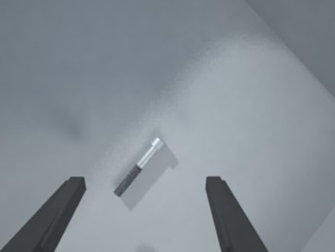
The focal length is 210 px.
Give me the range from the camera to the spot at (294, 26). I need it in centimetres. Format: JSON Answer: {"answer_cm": 12.8}
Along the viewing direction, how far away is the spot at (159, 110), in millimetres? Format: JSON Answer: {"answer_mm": 133}
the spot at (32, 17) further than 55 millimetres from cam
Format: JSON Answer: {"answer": true}
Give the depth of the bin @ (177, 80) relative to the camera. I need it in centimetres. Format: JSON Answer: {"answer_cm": 13.4}
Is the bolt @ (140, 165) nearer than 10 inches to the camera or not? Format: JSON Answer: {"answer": true}
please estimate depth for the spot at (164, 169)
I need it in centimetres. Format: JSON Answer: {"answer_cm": 13.6}
